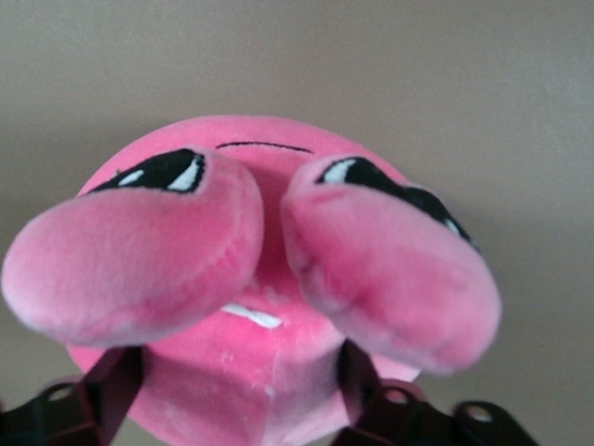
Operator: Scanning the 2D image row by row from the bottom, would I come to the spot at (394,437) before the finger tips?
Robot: yes
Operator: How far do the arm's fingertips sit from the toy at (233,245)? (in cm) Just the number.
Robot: 8.0
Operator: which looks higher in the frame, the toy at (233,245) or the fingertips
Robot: the toy at (233,245)
